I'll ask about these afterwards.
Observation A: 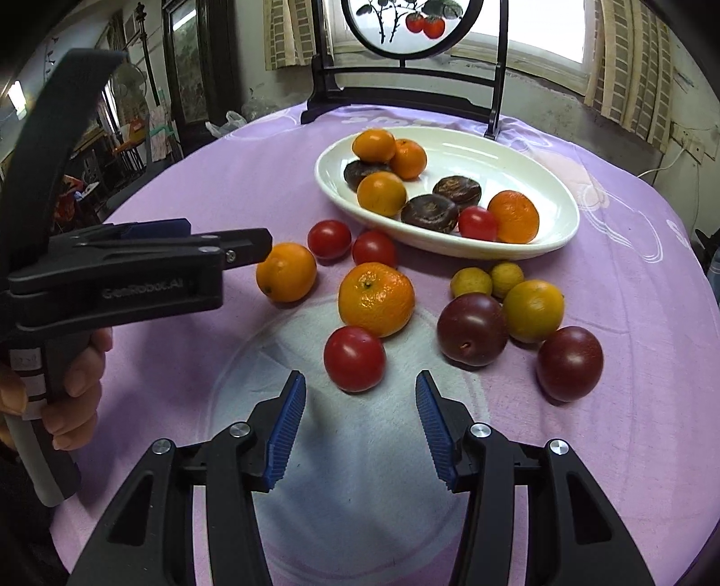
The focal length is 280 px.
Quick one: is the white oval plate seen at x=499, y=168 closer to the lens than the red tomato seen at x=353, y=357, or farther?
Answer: Farther.
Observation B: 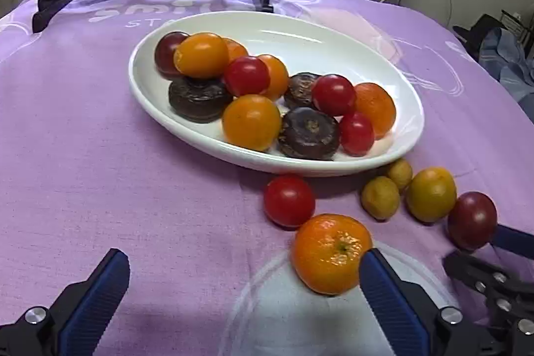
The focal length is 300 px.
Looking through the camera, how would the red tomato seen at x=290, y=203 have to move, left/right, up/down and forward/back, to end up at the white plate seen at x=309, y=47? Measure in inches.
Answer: 2.0 in to the right, then 6.2 in up, then 6.2 in forward.
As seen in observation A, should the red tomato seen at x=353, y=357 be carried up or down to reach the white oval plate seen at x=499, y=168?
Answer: Up.
